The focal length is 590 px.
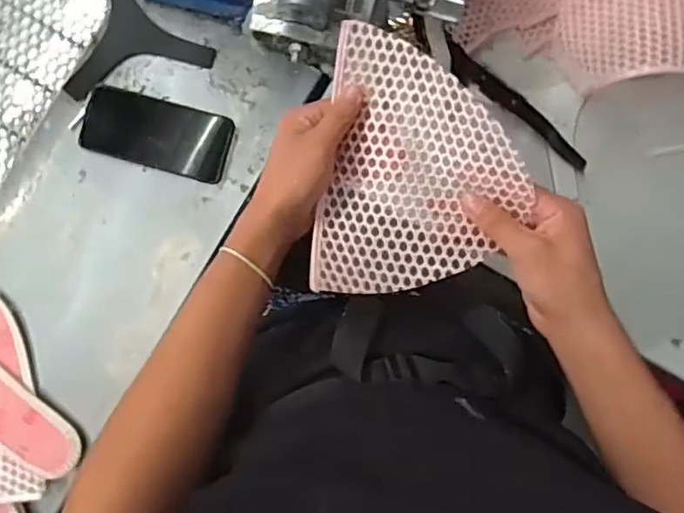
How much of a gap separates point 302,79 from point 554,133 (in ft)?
0.944

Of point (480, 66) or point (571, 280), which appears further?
point (480, 66)

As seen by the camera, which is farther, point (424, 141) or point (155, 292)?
point (155, 292)

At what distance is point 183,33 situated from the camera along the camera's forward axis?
25.16 inches

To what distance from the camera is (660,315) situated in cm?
72.6

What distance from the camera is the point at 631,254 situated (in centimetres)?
72.9

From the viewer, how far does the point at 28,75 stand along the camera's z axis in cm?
64.8

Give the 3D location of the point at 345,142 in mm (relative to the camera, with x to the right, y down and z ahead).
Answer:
(2, -93, 471)

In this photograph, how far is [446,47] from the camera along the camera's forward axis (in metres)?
0.665

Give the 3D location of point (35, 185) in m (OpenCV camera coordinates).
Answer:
(-0.345, -0.079, 0.624)

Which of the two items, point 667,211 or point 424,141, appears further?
point 667,211

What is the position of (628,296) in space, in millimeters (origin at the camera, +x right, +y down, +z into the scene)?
(320, 40, 735)

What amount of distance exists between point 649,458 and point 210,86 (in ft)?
1.700

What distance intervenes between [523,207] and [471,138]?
0.064m

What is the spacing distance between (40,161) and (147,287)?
0.186 m

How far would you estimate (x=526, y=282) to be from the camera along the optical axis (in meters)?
0.457

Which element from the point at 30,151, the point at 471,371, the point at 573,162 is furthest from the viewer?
the point at 573,162

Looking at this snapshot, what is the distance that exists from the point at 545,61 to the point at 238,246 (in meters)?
0.455

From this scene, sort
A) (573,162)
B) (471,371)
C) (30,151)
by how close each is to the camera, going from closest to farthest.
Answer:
(471,371) → (30,151) → (573,162)

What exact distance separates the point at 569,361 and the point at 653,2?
1.377 ft

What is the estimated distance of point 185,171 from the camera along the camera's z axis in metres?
0.649

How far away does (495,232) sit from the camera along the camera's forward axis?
46.3 centimetres

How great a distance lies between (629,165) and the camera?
2.361 feet
